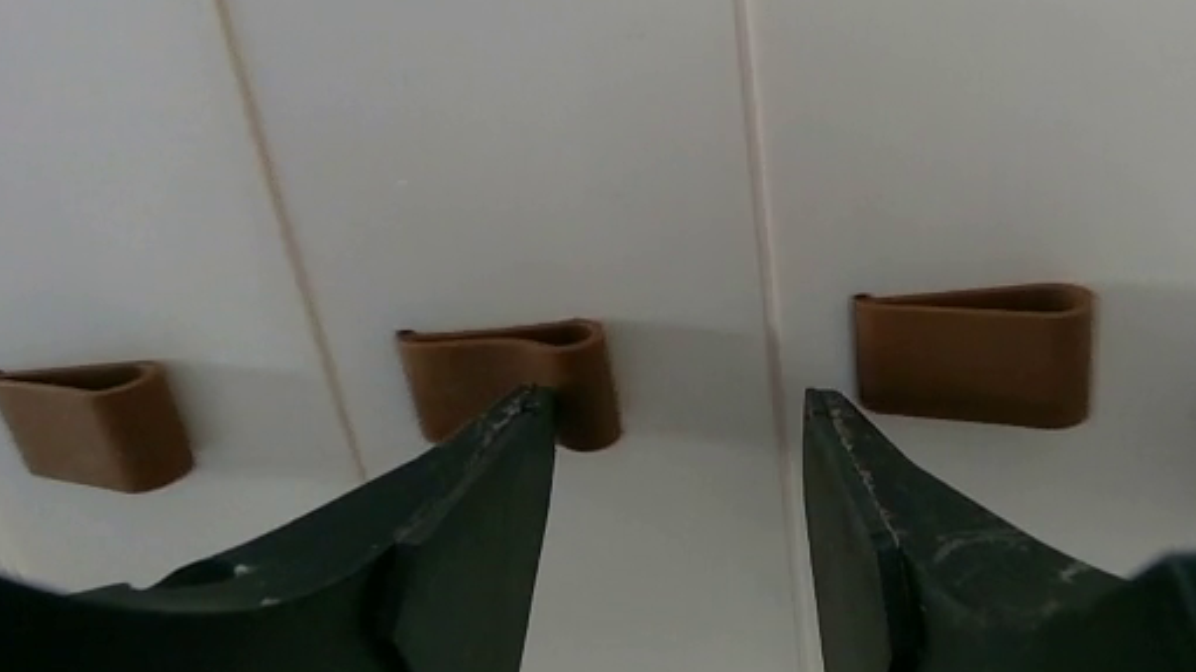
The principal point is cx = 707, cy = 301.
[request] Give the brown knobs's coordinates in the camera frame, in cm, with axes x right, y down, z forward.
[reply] (4.1, 0.8, 14.1)
